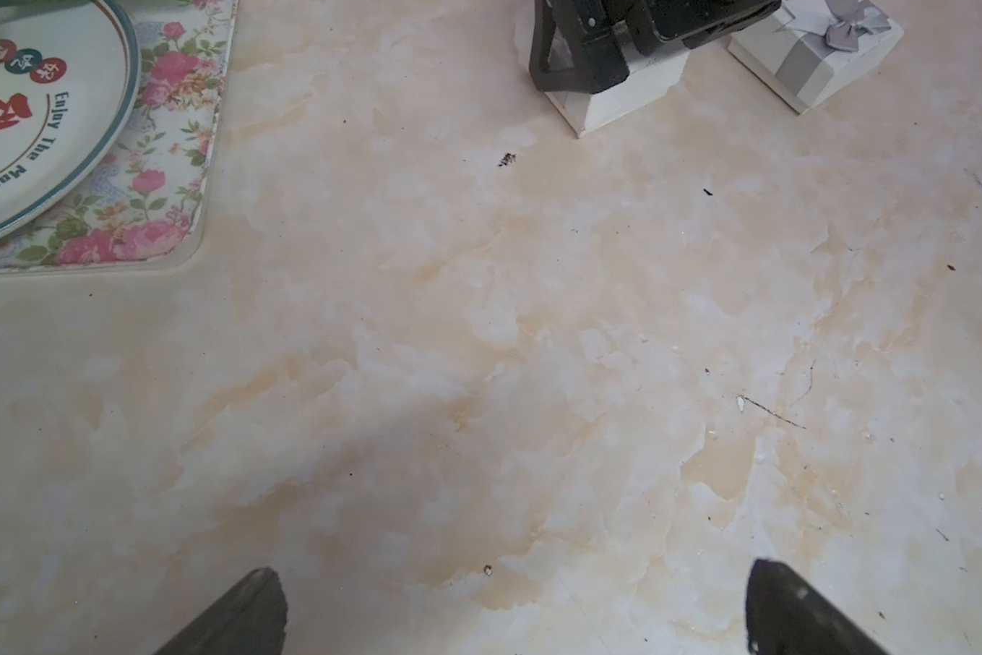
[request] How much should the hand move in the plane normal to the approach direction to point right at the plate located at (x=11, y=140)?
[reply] left by 25.9 cm; up by 5.3 cm
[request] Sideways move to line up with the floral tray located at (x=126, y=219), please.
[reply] left by 19.7 cm
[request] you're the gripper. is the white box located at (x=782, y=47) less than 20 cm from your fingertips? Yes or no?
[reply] no
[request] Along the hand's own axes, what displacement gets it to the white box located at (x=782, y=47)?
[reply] right by 17.2 cm; up by 9.4 cm; forward by 28.7 cm
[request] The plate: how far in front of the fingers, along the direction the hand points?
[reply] 20.1 cm
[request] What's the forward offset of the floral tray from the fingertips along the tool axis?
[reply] 18.2 cm
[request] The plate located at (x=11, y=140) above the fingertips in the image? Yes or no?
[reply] yes
